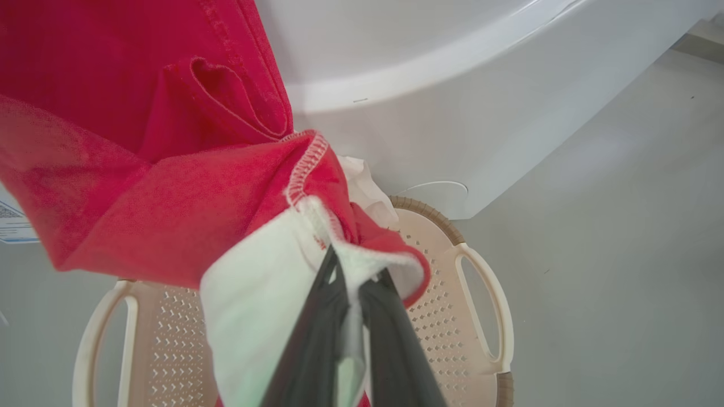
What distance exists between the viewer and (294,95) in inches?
8.85

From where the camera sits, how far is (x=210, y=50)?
187 millimetres

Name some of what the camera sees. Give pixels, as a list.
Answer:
- basket (482, 283)

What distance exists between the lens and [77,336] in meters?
0.291

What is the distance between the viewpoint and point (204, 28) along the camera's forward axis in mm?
180

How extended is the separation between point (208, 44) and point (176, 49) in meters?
0.021

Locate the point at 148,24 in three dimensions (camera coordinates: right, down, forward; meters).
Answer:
(-0.136, -0.115, 0.172)

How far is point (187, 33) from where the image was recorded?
7.06 inches

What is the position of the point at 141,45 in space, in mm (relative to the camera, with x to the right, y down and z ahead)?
(-144, -103, 177)

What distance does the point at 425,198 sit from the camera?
0.380 metres

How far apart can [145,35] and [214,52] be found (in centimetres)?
4.2

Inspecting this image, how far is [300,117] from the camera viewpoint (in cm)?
24.0

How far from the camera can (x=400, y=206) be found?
32.4 centimetres

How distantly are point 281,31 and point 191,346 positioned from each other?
0.961ft
